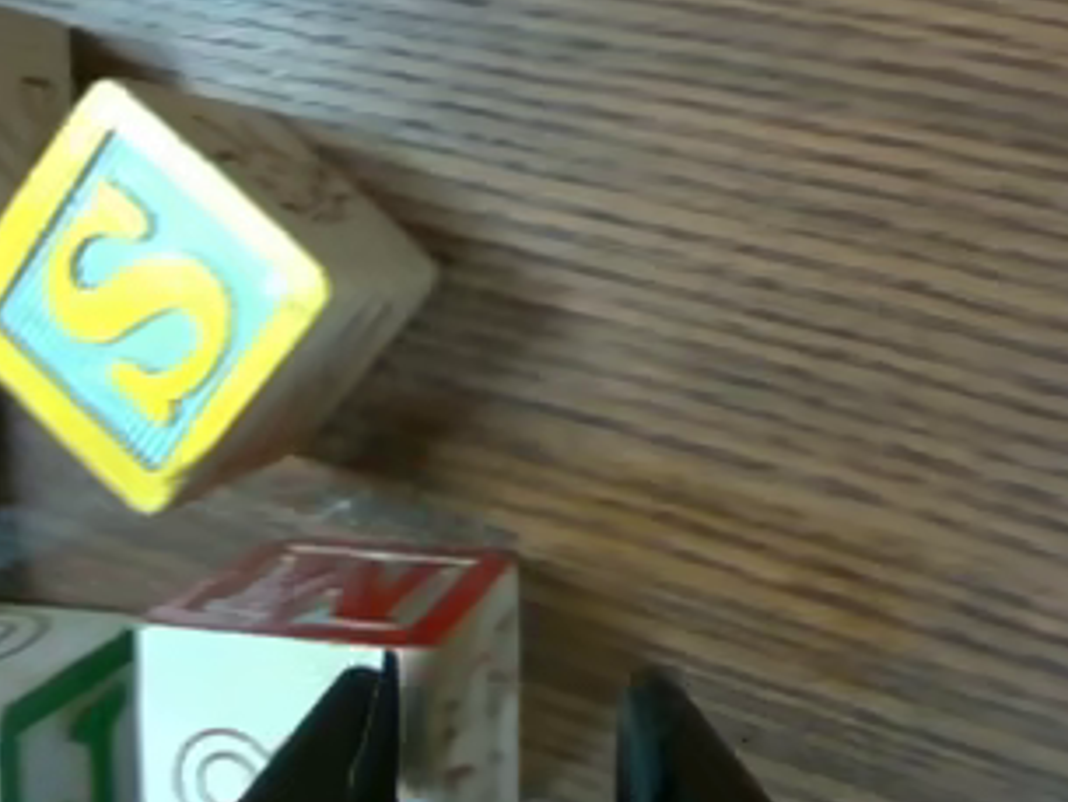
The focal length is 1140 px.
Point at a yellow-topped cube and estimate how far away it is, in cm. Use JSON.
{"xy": [187, 292], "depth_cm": 10.2}
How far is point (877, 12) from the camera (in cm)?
11.4
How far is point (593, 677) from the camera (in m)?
0.127
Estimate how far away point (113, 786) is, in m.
0.130
